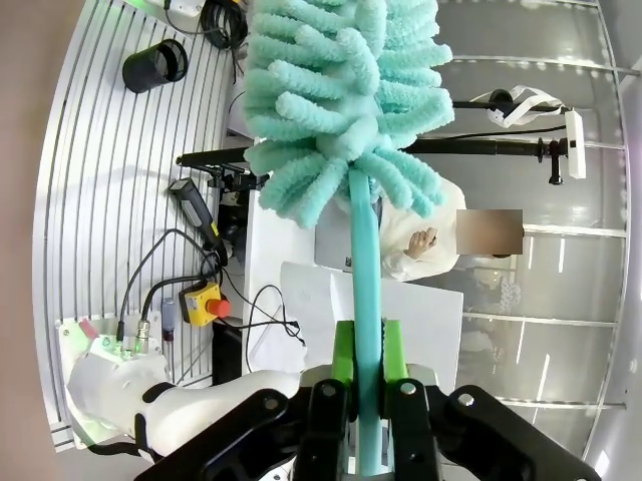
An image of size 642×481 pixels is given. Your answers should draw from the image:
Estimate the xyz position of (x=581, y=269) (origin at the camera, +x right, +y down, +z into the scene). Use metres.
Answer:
(1.869, 0.170, 2.169)

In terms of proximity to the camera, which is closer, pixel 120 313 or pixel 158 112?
pixel 120 313

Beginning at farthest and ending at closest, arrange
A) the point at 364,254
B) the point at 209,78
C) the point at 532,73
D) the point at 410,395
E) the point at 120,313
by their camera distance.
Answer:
the point at 532,73
the point at 209,78
the point at 120,313
the point at 364,254
the point at 410,395

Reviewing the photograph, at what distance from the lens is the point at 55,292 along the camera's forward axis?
1.550 feet

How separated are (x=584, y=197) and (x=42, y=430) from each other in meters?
2.920

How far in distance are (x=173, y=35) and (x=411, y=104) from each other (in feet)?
2.399

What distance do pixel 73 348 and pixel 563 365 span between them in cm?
291.2

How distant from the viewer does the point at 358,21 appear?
11.2 cm

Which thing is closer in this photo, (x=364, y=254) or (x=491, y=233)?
(x=364, y=254)

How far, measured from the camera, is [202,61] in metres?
0.740

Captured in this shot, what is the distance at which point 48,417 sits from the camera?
1.438 ft

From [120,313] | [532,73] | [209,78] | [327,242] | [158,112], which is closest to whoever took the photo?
[120,313]

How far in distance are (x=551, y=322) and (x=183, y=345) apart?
2.520 m

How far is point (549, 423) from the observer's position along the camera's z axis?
224.3 centimetres

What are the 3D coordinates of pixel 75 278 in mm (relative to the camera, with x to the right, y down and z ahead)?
(-411, 54, 508)

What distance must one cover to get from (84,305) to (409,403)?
612mm

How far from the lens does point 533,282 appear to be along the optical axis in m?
2.325

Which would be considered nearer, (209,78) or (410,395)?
(410,395)

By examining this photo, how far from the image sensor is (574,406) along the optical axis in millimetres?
2169

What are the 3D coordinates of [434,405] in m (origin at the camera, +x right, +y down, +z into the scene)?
(0.033, 0.047, 0.098)

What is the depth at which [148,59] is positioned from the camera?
1.742 feet

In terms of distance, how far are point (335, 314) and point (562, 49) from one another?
8.742ft

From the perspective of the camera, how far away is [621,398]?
1.975m
